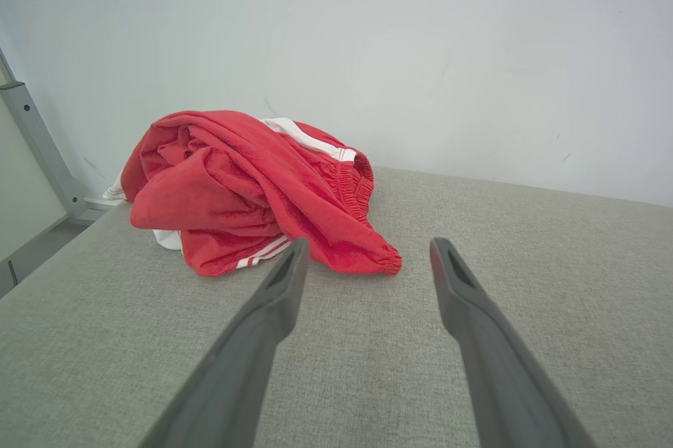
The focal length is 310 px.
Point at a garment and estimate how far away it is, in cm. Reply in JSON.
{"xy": [249, 193], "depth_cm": 21.2}
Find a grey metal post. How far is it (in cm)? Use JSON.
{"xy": [37, 144], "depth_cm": 57.2}
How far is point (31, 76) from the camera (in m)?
0.566
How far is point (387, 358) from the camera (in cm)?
19.7
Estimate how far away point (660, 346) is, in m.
0.214
